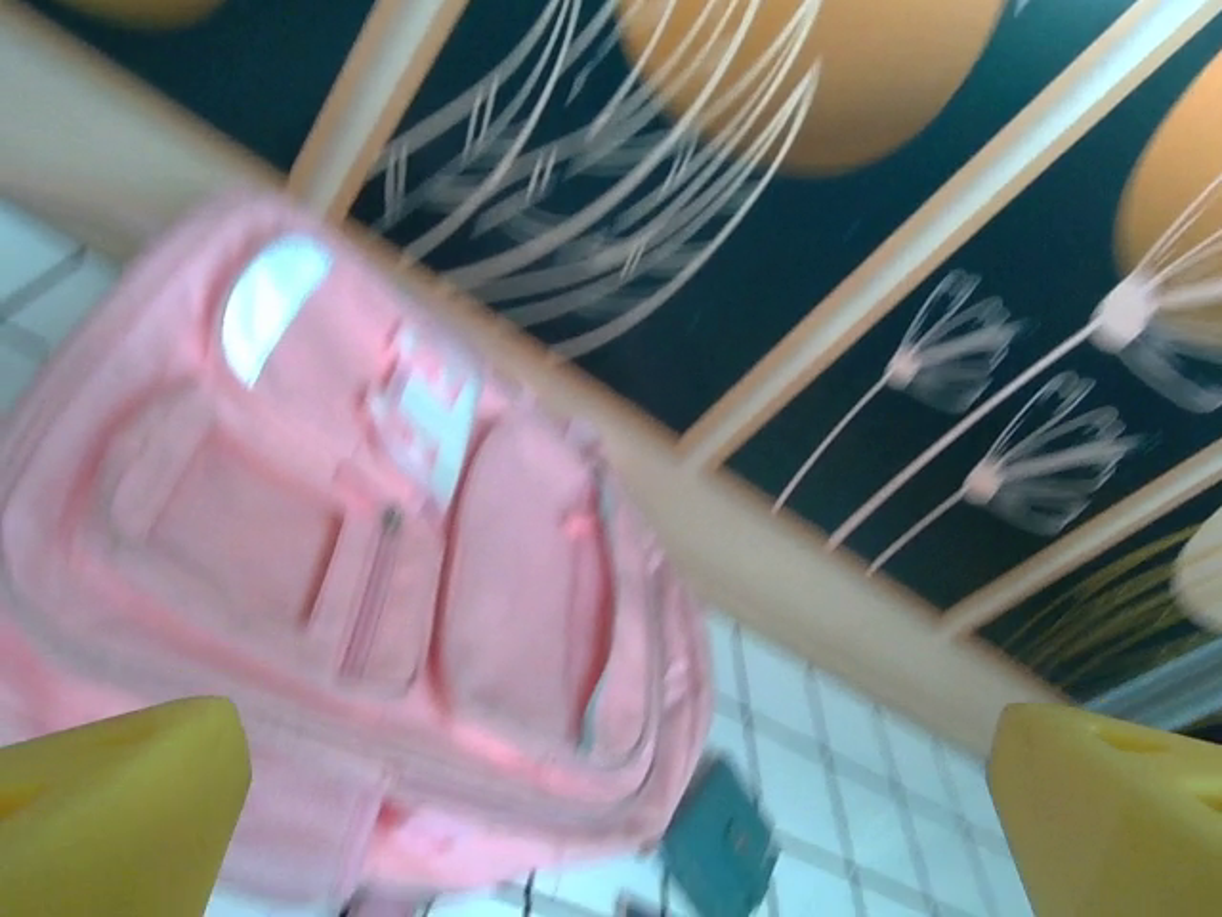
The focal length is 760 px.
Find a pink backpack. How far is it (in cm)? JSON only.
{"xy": [277, 501], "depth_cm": 35.1}
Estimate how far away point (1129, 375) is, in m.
0.587
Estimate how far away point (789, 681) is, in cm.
72.0
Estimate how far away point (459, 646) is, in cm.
38.2
